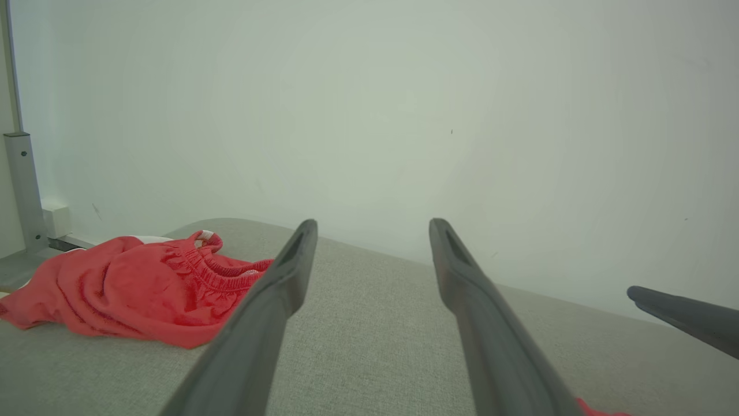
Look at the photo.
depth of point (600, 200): 60.1 centimeters
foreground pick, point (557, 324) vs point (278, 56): point (557, 324)
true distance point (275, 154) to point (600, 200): 74.0 centimeters
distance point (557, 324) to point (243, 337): 49.1 centimeters
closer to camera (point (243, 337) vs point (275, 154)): point (243, 337)
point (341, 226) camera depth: 68.0 centimeters
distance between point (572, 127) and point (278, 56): 63.7 centimeters
